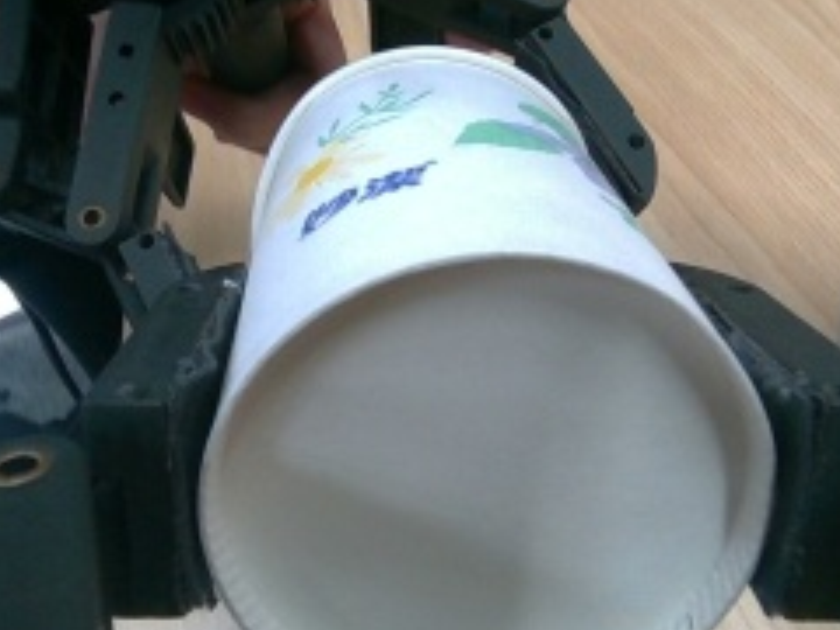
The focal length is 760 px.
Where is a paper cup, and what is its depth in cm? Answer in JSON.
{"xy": [488, 463], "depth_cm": 7.0}
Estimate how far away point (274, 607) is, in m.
0.073
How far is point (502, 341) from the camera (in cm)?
6.6
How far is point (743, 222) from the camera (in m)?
0.260
